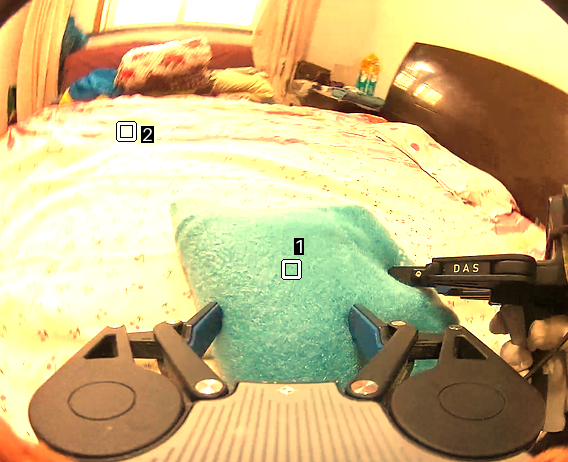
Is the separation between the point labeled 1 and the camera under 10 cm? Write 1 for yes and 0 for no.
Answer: 0
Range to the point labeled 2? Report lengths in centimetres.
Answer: 53.3 cm
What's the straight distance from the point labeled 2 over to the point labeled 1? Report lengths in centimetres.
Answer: 61.8 cm
